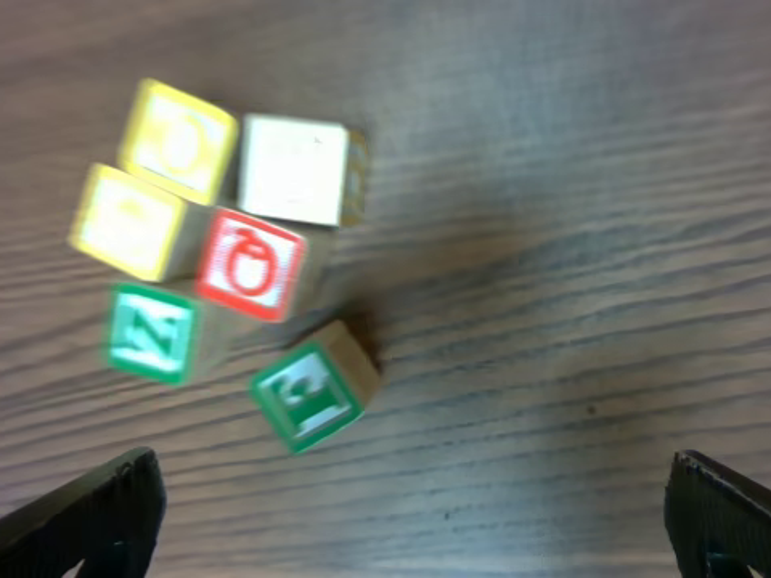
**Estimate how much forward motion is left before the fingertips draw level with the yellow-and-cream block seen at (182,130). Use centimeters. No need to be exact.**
Approximately 10 cm.

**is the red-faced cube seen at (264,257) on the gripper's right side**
No

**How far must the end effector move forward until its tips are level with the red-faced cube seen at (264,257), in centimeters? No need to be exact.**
8 cm more.

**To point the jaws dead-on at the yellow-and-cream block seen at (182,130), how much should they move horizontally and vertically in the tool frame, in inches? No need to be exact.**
To line the gripper up with the yellow-and-cream block seen at (182,130) in its own frame, it should move 3 in to the left and 2 in up.

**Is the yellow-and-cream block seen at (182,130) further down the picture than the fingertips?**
No.

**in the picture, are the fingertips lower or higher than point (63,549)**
In the picture, the fingertips appear higher than point (63,549).

